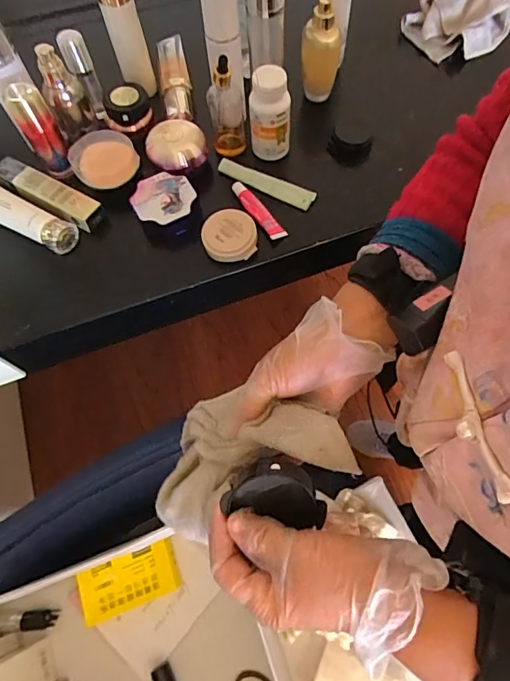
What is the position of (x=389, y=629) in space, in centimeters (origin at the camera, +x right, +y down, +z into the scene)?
(7.4, 15.5, 26.3)

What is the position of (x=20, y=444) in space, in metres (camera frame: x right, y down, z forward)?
(-0.508, 0.215, 1.069)

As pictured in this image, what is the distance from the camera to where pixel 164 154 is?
0.56m

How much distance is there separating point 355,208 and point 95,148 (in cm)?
33.6

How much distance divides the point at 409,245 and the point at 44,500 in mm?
550

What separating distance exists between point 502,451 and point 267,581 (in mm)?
158

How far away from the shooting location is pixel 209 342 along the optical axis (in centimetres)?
129.1

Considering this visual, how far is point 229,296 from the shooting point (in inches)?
23.68

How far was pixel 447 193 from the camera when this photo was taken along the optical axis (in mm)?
324

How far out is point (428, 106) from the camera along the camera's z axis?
63.2 cm

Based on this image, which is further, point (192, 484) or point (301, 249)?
point (301, 249)

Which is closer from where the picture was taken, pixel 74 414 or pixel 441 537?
pixel 441 537

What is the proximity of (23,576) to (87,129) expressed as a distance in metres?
0.55

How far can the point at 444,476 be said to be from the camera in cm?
28.4

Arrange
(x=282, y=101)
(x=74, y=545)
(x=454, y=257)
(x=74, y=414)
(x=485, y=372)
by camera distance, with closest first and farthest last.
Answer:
(x=485, y=372)
(x=454, y=257)
(x=282, y=101)
(x=74, y=545)
(x=74, y=414)

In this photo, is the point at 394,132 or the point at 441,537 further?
the point at 394,132

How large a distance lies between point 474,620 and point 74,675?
1.562 ft

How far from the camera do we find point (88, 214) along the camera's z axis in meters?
0.56

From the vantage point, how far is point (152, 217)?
0.54 m

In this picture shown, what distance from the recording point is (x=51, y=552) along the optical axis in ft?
1.95

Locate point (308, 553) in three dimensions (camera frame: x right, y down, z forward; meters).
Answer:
(0.032, 0.122, 0.283)

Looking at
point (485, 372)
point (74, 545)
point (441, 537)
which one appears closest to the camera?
point (485, 372)

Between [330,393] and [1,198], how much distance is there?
0.46m
